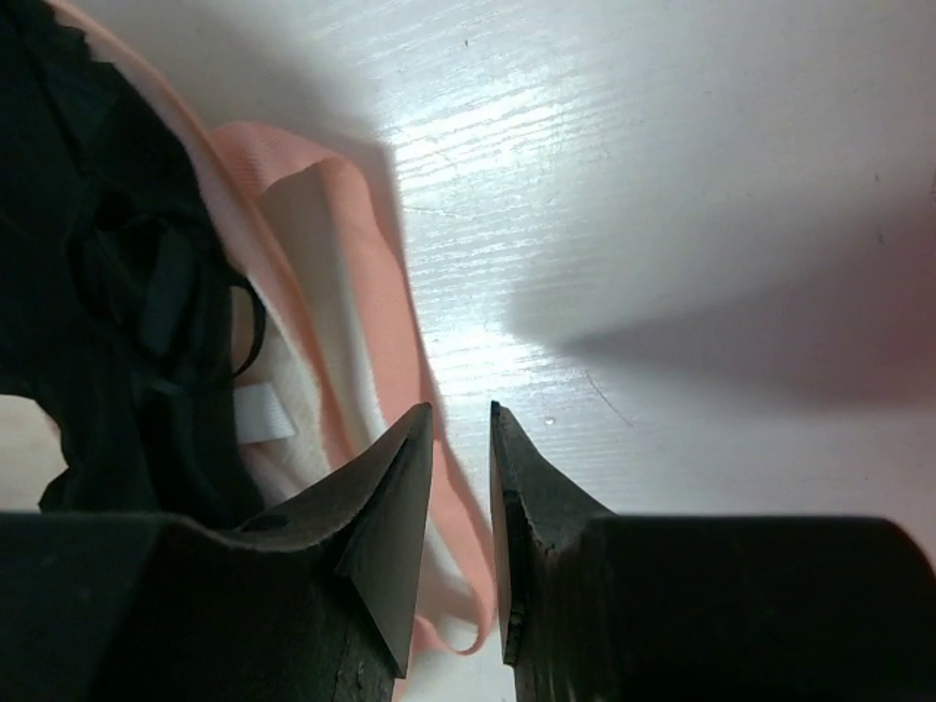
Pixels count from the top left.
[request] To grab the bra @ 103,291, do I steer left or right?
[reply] Confirmed: left.
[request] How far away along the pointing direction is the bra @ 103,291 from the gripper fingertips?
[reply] 4.6 centimeters from the fingertips.
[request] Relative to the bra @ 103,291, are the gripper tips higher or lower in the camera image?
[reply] In the camera image, the gripper tips appear lower than the bra @ 103,291.
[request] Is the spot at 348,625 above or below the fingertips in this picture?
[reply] The spot at 348,625 appears below the fingertips in the picture.
